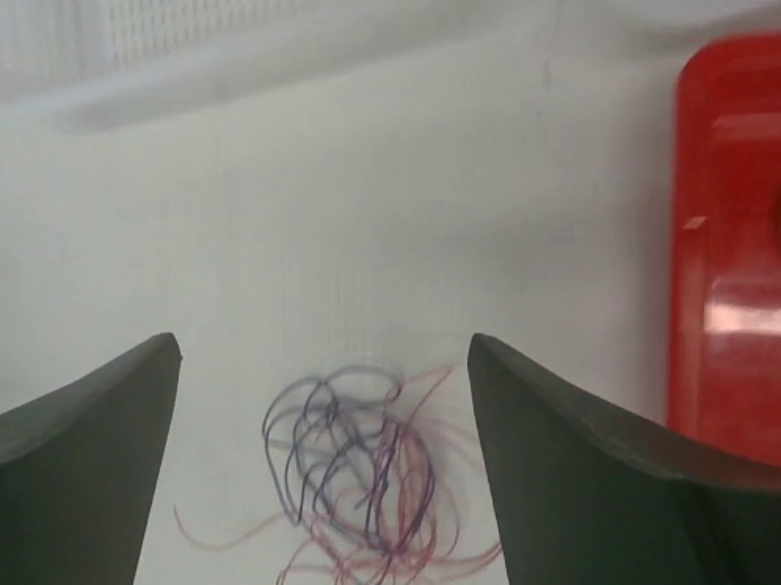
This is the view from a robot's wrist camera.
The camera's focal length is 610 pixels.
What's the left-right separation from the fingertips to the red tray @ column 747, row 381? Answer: 21.1 cm right.
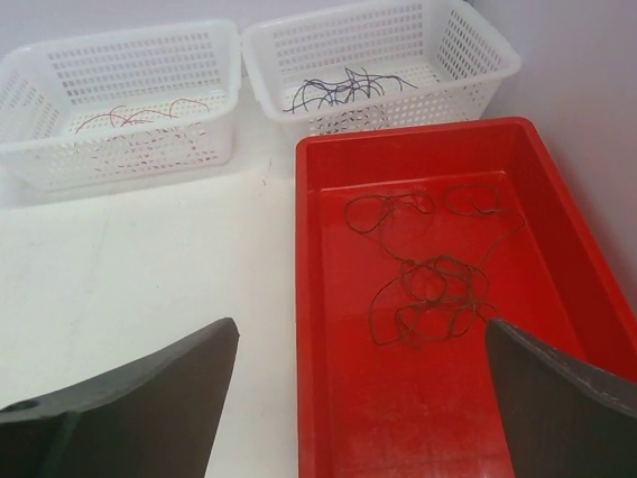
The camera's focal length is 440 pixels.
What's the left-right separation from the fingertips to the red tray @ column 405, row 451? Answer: 3.7 cm right.
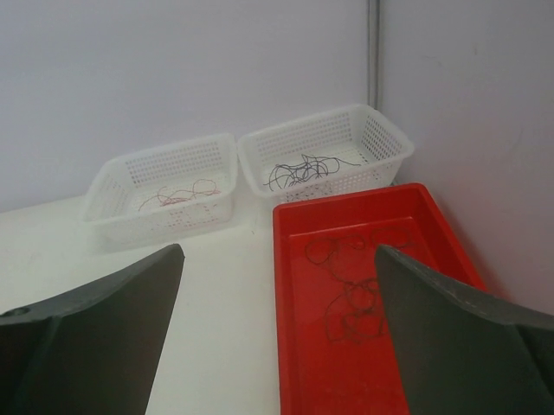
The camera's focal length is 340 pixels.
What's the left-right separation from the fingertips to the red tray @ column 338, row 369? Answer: 8.2 cm right.
